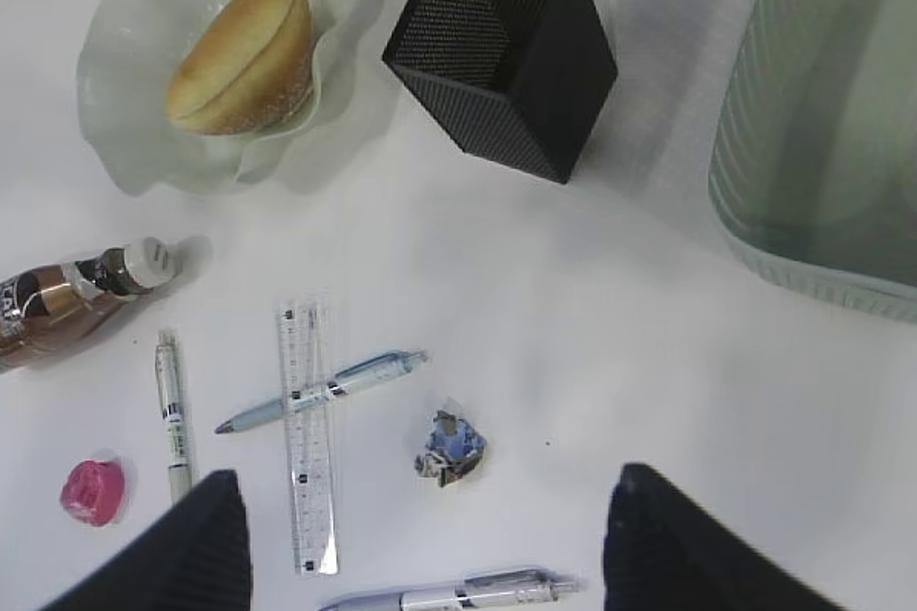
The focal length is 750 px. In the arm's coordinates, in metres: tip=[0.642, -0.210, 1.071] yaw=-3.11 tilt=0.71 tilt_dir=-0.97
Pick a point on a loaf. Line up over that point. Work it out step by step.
Loaf: at (243, 82)
Where the gripper would land: (648, 457)
Gap right in the picture ≈ -0.230 m
Gap up in the picture ≈ 0.231 m
Picture right, in the arm's axes = (cos(yaw), sin(yaw)) = (cos(-3.11), sin(-3.11)) = (-1.000, -0.032)
Picture up, in the arm's axes = (-sin(yaw), cos(yaw)) = (0.032, -1.000)
Move = gap right × picture right + gap up × picture up = -0.230 × (-1.000, -0.032) + 0.231 × (0.032, -1.000) = (0.237, -0.224) m
Target = tip + move = (0.642, -0.210) + (0.237, -0.224) = (0.879, -0.434) m
Length of the move = √(0.237² + (-0.224)²) = 0.326 m
Lined up to begin with (within 0.02 m)? 0.326 ≥ 0.02, so no
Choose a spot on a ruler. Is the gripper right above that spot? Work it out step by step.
Ruler: at (300, 317)
Where the gripper would land: (648, 457)
Gap right in the picture ≈ -0.213 m
Gap up in the picture ≈ 0.088 m
Picture right, in the arm's axes = (cos(yaw), sin(yaw)) = (cos(-3.11), sin(-3.11)) = (-1.000, -0.032)
Picture up, in the arm's axes = (-sin(yaw), cos(yaw)) = (0.032, -1.000)
Move = gap right × picture right + gap up × picture up = -0.213 × (-1.000, -0.032) + 0.088 × (0.032, -1.000) = (0.216, -0.081) m
Target = tip + move = (0.642, -0.210) + (0.216, -0.081) = (0.858, -0.291) m
Length of the move = √(0.216² + (-0.081)²) = 0.231 m
Lined up (within 0.02 m)? 0.231 ≥ 0.02, so no
